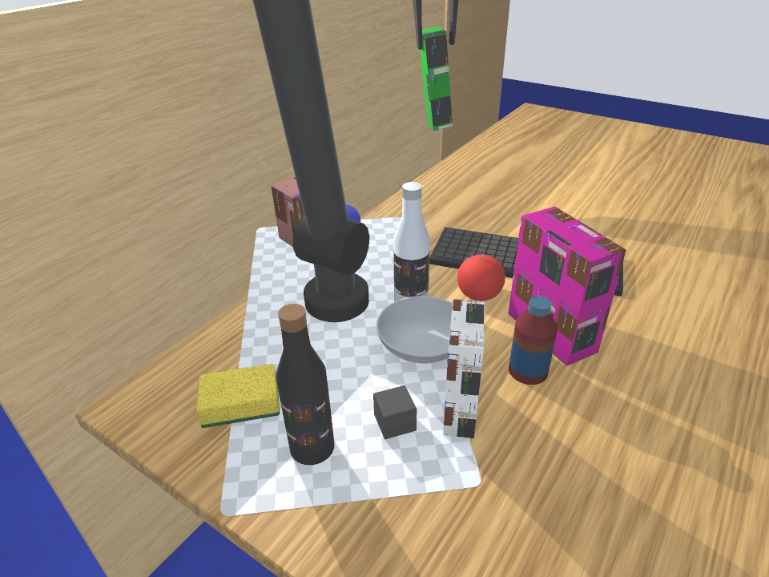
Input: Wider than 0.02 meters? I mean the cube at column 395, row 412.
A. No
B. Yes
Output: B
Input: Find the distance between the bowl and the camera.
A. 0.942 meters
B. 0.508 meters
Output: A
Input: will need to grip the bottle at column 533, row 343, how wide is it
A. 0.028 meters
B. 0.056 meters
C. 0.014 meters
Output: B
